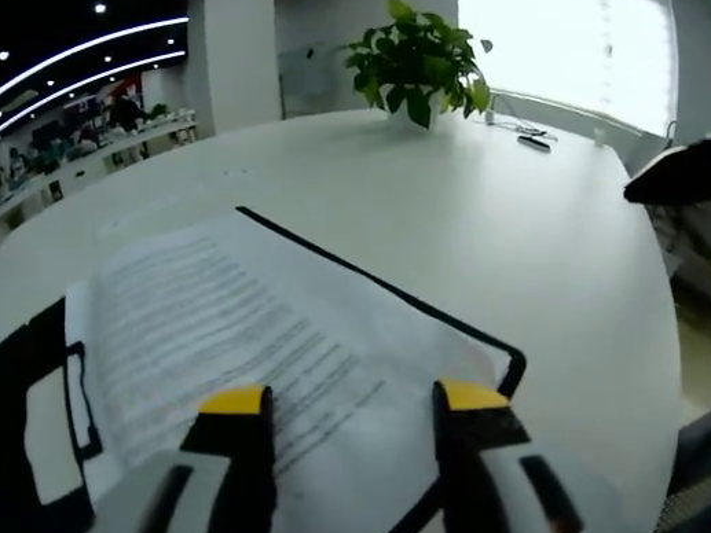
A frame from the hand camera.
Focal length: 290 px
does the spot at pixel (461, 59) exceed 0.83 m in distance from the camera no
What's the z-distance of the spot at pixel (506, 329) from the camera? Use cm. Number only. 16.1
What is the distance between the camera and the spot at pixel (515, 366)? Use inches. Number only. 5.4
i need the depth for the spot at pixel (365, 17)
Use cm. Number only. 204.7
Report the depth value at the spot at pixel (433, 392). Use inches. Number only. 4.3
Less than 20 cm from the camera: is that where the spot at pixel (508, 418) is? yes
